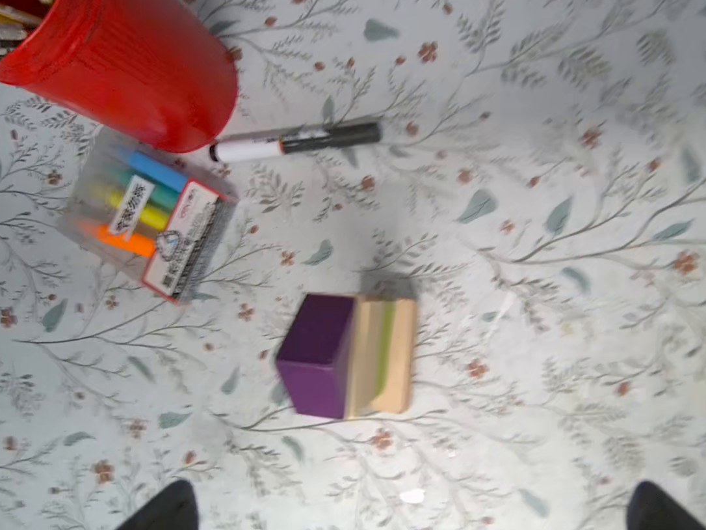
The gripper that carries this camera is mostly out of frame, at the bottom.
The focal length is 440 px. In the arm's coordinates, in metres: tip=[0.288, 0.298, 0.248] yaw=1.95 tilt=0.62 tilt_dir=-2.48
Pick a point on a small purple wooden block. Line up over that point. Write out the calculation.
Small purple wooden block: pixel (314, 357)
Going straight down, the gripper lands at: (472, 368)
Error right in the image ≈ -0.063 m
Error up in the image ≈ 0.020 m
Image right, in the arm's axes = (cos(yaw), sin(yaw)) = (cos(1.95), sin(1.95)) = (-0.370, 0.929)
Image up, in the arm's axes = (-sin(yaw), cos(yaw)) = (-0.929, -0.370)
Move = error right * image right + error up * image up = -0.063 * (-0.370, 0.929) + 0.020 * (-0.929, -0.370) = (0.005, -0.066) m
New position = tip + move = (0.288, 0.298) + (0.005, -0.066) = (0.293, 0.232) m
Length of the move = sqrt(0.005^2 + (-0.066)^2) = 0.066 m
Lined up before the move (within 0.02 m)? 0.066 >= 0.02, so no
